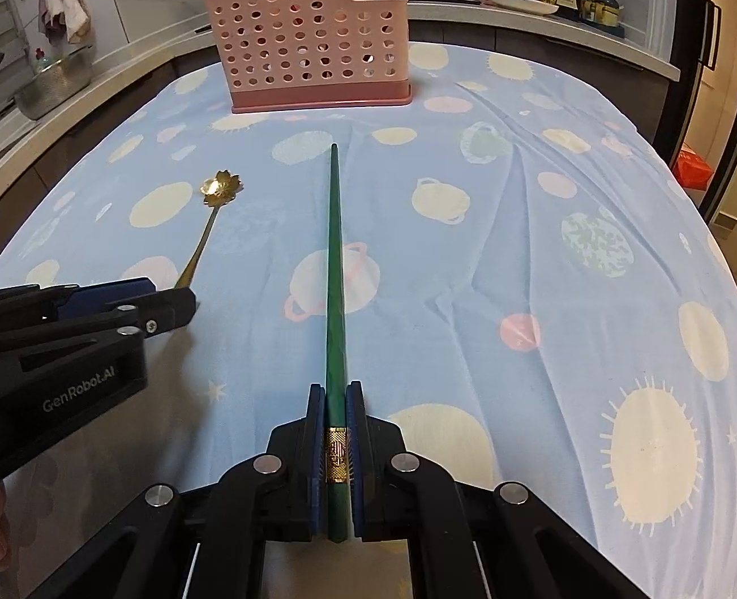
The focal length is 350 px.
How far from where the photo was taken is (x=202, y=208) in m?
0.21

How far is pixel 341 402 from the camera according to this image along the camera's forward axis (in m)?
0.12

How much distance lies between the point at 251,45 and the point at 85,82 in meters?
0.74

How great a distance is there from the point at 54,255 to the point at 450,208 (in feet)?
0.98

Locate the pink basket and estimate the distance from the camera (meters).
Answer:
(312, 35), 0.240 meters

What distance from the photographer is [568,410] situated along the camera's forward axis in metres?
0.12

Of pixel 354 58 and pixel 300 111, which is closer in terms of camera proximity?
pixel 354 58

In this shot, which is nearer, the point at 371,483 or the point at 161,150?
the point at 371,483

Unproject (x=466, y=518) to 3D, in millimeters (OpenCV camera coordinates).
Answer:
(20, 43, 58)

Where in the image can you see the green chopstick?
[333, 245]

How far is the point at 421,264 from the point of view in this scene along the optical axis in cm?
16.6

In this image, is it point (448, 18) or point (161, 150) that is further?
point (448, 18)

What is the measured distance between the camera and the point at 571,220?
0.18 m

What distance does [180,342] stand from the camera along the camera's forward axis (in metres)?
0.14

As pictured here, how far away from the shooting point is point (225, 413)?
0.12 meters

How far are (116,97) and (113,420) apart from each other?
761 mm

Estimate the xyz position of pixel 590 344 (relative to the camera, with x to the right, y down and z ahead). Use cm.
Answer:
(10.0, 1.9, 13.4)

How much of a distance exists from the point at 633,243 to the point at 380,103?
0.24 meters

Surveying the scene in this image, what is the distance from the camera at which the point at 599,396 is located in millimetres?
120
